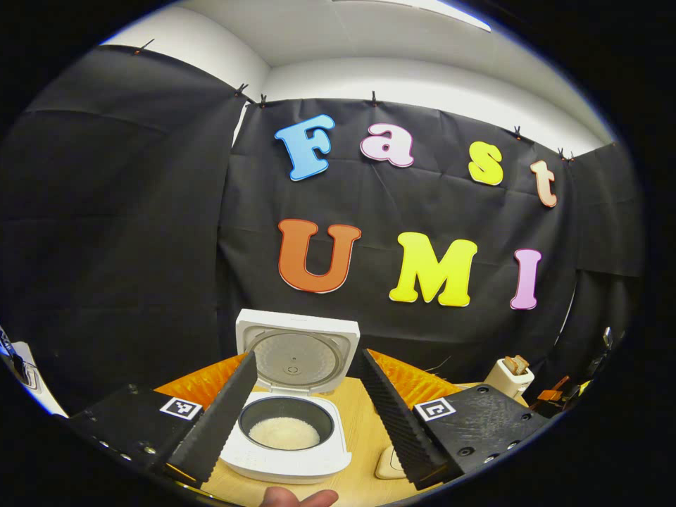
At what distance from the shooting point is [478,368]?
0.719 meters

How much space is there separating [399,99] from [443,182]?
0.531 metres

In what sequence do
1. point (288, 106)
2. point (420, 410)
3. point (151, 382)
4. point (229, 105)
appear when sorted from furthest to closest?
point (288, 106), point (229, 105), point (151, 382), point (420, 410)

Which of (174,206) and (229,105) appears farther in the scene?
(229,105)

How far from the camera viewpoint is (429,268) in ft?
2.605

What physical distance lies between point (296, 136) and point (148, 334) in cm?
108.2

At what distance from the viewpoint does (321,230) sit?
84.3cm

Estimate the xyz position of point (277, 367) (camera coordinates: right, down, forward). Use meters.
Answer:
(-0.123, 0.274, 0.404)

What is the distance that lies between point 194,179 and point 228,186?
17.6 cm

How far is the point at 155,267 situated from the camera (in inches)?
22.98

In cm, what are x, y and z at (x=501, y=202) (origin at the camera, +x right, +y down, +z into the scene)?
(68.0, -23.8, 72.8)

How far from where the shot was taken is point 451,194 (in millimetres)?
778

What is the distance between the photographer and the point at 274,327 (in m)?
0.360

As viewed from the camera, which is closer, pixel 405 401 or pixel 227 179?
pixel 405 401

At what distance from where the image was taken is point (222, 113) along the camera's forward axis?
705 mm

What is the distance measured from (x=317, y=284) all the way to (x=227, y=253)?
1.294 feet

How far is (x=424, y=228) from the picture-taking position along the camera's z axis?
0.804 meters

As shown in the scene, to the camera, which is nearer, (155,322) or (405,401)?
(405,401)

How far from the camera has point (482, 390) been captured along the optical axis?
2.70 inches

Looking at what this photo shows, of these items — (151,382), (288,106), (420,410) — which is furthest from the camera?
(288,106)

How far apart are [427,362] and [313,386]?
1.850ft

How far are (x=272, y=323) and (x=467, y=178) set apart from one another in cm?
90.0

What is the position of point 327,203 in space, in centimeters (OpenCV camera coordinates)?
(-4.0, -21.7, 84.6)
